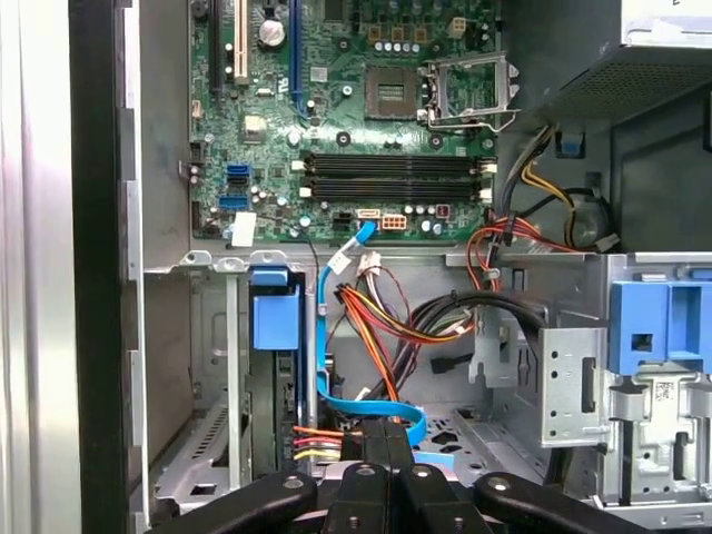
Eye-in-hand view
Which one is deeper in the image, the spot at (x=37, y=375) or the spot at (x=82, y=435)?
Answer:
The spot at (x=37, y=375)
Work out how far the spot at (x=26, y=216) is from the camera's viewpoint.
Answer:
About 36 cm
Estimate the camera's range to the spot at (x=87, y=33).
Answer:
About 19 cm
